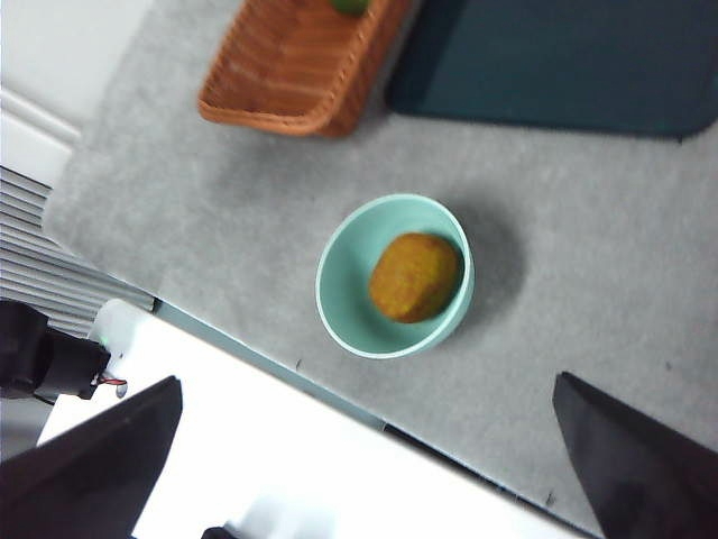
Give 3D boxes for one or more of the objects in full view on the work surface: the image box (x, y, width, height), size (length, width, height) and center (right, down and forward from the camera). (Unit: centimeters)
mint green bowl: [315, 194, 160, 165]; [11.6, 11.6, 5.6]; [3.4, 1.0, 37.4] cm

